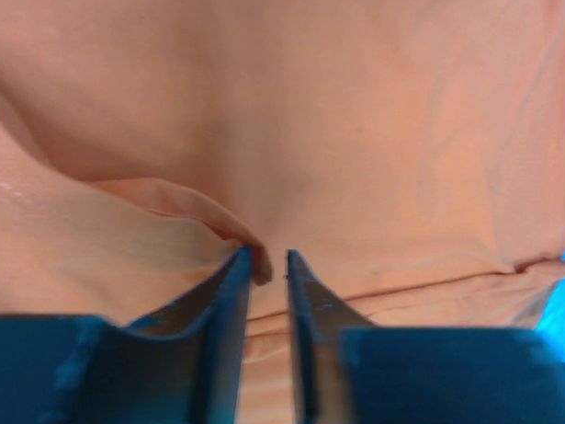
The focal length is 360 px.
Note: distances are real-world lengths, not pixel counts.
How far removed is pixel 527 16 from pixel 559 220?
228mm

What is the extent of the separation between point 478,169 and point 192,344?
24.4cm

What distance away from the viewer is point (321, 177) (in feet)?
0.596

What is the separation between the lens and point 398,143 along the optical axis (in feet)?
0.647

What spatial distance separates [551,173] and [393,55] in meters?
0.218

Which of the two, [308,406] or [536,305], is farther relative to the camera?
[536,305]

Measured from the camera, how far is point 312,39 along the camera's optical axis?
0.149 meters

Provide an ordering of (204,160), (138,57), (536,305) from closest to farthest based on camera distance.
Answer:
(138,57)
(204,160)
(536,305)

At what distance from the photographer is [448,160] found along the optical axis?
0.736 ft

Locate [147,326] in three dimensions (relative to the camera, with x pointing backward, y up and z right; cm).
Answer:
(-7.1, -2.3, -2.7)

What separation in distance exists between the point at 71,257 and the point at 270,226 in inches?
3.42

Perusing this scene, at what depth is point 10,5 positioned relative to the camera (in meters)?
0.102

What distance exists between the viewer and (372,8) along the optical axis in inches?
6.13

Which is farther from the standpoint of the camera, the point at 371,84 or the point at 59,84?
the point at 371,84

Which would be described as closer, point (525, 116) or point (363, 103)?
point (363, 103)

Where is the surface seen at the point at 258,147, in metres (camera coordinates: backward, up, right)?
(-0.158, 0.028, -0.010)

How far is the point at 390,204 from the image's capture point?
0.216 meters

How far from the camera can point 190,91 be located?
134 mm

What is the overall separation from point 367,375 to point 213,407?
0.182 feet

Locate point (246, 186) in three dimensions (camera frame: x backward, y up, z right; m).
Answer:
(-0.163, 0.012, -0.016)

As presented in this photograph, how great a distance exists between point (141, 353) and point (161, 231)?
0.351 feet

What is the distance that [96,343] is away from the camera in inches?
1.37

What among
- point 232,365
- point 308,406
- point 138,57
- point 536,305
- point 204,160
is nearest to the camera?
point 308,406
